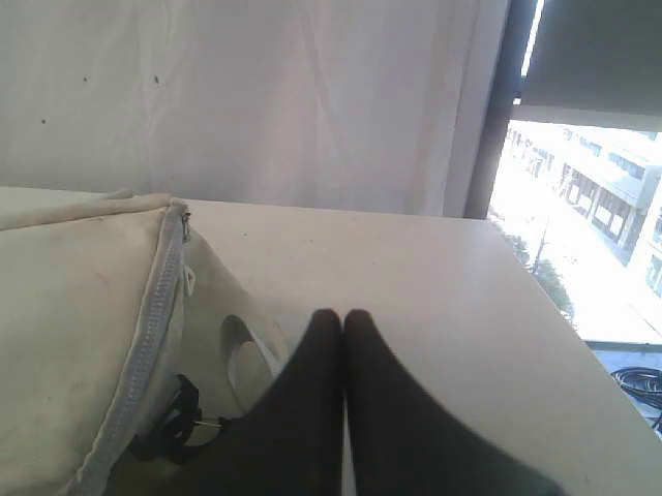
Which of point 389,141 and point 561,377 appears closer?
point 561,377

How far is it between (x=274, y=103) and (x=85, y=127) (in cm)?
26.6

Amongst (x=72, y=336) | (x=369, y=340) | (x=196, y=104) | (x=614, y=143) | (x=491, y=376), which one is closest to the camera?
(x=369, y=340)

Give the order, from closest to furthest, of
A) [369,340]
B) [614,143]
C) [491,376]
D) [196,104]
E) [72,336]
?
1. [369,340]
2. [72,336]
3. [491,376]
4. [196,104]
5. [614,143]

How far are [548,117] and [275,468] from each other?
88.9 centimetres

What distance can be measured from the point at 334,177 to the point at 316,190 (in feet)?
0.12

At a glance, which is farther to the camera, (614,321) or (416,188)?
(614,321)

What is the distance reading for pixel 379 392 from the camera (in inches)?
3.21

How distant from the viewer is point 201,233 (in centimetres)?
63.3

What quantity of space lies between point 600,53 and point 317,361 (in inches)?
33.93

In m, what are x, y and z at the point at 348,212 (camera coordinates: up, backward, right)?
(0.019, -0.740, 0.027)

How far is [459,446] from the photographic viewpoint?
0.07 meters

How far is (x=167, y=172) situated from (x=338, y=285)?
1.156 feet

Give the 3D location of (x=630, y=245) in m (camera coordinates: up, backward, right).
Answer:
(-0.043, -1.094, 0.640)

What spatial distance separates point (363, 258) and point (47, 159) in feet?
1.58

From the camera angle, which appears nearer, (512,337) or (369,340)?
(369,340)

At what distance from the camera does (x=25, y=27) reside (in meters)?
0.66

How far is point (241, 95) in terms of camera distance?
0.70m

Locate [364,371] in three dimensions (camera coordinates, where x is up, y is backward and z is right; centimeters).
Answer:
(-2.5, -8.8, 0.6)

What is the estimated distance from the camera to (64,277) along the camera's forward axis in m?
0.30

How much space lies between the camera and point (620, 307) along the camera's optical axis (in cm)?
116.9

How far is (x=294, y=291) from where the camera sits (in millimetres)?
527

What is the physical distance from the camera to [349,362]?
3.67 inches
